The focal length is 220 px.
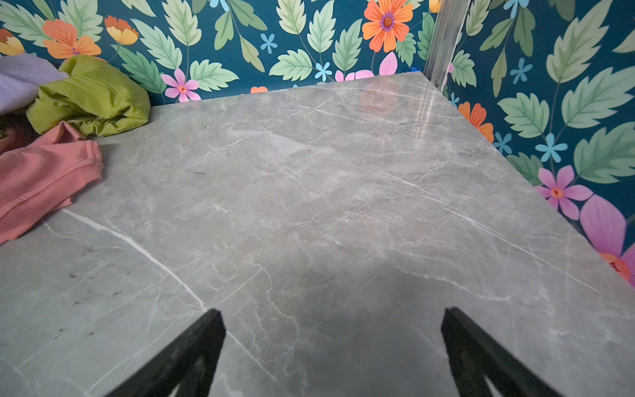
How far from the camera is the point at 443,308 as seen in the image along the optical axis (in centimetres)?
16.5

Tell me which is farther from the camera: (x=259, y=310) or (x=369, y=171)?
(x=369, y=171)

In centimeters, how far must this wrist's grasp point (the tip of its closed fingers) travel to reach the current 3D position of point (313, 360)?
7.8

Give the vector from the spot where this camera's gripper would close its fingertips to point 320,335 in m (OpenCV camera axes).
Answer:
(-0.007, 0.045, 0.063)

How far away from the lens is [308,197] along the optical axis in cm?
23.8

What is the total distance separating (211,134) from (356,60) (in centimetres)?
27.8

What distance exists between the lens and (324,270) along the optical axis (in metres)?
0.187

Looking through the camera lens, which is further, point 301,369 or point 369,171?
point 369,171

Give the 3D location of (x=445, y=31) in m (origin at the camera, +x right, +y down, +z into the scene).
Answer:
(0.197, -0.259, 0.382)

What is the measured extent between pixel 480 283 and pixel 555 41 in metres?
0.277

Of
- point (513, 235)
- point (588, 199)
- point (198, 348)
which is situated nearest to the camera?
point (198, 348)

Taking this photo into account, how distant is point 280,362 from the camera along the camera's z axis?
0.488 ft

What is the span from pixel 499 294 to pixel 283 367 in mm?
165

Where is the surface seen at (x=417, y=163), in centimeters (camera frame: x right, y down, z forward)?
(10.3, -3.3, 26.4)

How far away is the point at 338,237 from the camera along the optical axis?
20.7cm

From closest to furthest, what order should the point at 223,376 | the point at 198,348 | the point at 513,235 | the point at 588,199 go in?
the point at 198,348 < the point at 223,376 < the point at 513,235 < the point at 588,199

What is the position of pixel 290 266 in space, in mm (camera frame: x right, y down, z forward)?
(-35, 60, 190)

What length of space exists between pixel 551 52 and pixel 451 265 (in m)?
0.270

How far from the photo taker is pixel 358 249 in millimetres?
198

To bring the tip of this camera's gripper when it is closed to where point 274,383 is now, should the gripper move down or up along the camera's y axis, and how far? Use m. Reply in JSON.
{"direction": "down", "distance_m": 0.064}

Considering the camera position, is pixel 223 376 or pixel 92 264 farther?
pixel 92 264

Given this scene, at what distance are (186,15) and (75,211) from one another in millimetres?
283

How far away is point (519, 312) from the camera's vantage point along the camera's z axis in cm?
16.1

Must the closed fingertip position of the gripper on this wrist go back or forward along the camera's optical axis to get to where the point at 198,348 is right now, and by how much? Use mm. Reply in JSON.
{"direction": "back", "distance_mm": 17}

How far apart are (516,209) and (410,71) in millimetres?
316

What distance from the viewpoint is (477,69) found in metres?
0.358

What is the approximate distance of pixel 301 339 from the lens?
6.17 inches
